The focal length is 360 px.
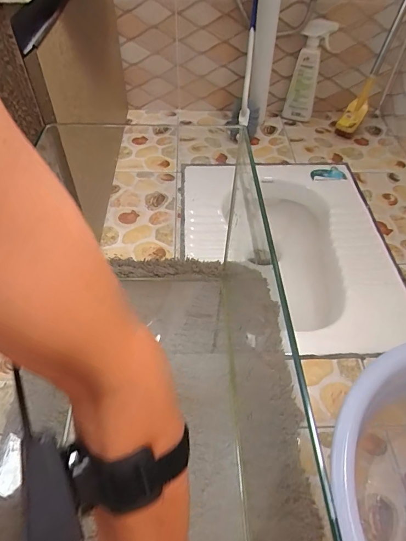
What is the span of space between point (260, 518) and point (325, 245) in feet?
1.723

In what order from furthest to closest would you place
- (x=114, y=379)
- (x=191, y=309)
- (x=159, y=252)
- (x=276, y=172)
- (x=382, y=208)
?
1. (x=276, y=172)
2. (x=382, y=208)
3. (x=159, y=252)
4. (x=191, y=309)
5. (x=114, y=379)

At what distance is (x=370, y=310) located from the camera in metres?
0.653

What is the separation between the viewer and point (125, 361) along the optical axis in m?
0.217

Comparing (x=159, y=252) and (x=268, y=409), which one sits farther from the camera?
(x=159, y=252)

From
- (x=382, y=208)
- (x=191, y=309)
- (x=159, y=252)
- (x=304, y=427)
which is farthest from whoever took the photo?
(x=382, y=208)

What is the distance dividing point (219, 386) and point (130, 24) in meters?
0.892

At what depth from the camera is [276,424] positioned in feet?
1.639

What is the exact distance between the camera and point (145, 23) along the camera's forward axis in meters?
0.878

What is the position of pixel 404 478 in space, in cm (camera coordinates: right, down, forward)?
(26.3, 27.2, 47.5)

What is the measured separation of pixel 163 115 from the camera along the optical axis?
109.7 centimetres

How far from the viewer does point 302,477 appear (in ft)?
1.513

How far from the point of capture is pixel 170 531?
9.43 inches

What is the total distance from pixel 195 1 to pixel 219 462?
1.009 m

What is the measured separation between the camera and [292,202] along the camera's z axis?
88.9 cm

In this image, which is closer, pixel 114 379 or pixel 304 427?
pixel 114 379

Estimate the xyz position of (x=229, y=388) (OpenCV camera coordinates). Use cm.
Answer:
(3.8, 17.4, 53.7)

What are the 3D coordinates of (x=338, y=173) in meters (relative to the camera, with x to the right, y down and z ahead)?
(0.335, -0.239, 0.899)

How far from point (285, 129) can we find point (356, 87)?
24.4cm

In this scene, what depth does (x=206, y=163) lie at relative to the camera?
926 millimetres

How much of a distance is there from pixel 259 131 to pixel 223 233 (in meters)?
0.406

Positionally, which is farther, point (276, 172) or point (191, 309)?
point (276, 172)

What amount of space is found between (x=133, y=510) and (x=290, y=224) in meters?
0.744
